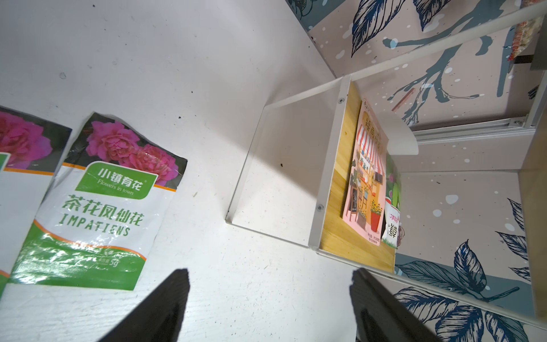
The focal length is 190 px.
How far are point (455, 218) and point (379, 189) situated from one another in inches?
21.97

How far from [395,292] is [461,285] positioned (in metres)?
0.181

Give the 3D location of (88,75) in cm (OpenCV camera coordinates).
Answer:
(-18.0, -8.5, 19.0)

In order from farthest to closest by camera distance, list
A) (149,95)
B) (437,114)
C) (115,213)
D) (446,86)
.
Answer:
1. (437,114)
2. (446,86)
3. (149,95)
4. (115,213)

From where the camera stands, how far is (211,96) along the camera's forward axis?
283mm

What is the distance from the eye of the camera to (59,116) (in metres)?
0.175

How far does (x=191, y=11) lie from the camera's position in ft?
0.875

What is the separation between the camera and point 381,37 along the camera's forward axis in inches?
19.74

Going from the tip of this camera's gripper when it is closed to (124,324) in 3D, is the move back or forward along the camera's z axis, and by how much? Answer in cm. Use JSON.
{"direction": "back", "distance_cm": 3.4}

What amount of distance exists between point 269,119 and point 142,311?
33.3 centimetres

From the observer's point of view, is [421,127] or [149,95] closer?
[149,95]

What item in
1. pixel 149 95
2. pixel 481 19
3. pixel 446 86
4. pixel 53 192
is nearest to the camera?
pixel 53 192

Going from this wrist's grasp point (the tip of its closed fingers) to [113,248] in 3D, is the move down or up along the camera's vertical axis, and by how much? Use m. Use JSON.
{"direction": "down", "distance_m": 0.028}

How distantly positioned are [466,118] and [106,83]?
98.4cm

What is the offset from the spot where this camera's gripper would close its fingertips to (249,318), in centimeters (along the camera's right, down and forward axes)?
(-3.5, 18.6, 22.5)

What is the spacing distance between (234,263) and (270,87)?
30.0cm

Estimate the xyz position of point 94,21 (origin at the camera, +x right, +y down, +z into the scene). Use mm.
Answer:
(-178, -138, 194)

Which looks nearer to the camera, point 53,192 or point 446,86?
point 53,192

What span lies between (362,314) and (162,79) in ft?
0.928

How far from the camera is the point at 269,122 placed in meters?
0.369

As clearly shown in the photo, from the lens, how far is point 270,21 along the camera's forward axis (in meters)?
0.378

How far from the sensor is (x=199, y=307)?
0.260 metres

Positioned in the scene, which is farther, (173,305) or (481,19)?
(481,19)

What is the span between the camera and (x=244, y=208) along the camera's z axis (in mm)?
320

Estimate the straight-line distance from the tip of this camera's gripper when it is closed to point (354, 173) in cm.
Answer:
17.7

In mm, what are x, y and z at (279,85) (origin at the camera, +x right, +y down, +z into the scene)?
(19, -155, 392)

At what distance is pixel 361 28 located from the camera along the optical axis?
1.607 feet
